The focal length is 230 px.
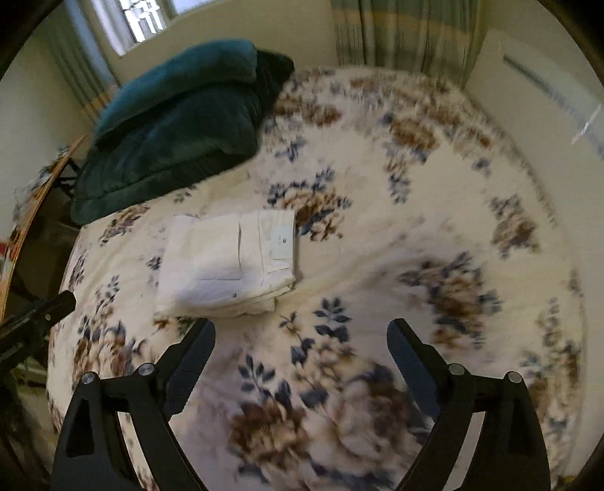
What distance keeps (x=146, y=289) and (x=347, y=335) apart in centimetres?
41.3

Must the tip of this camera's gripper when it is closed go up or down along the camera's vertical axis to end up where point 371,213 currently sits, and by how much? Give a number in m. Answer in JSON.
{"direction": "up", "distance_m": 0.116}

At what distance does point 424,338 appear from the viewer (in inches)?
12.14

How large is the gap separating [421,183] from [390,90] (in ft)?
1.641

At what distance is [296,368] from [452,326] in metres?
0.259

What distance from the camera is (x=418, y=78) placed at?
701 millimetres

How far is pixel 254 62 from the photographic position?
56.7 cm

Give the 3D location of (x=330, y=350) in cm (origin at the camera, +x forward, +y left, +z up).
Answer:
(32.0, -4.5, -13.7)

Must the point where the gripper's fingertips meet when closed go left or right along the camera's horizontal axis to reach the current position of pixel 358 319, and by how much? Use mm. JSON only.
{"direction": "right", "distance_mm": 87}

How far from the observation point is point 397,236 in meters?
0.387

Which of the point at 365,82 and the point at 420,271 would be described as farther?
the point at 365,82

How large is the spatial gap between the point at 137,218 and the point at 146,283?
8.40 inches

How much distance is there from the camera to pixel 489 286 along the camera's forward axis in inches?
12.70

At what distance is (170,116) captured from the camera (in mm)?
456

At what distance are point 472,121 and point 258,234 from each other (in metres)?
0.820

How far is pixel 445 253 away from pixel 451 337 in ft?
0.492

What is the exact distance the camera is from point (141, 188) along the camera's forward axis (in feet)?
1.661

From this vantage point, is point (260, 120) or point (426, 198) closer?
point (426, 198)

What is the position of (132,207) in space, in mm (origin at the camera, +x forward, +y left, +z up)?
(538, 486, 144)

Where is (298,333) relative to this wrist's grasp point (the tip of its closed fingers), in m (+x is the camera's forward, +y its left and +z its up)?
(0.206, 0.004, -0.078)

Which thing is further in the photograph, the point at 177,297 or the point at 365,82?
the point at 365,82

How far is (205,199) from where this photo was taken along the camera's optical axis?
19.02 inches

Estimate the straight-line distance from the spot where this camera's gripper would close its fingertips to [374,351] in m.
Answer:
0.236

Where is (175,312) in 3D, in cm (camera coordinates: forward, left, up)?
(36.6, 22.2, -9.9)

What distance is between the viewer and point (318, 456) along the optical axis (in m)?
0.251
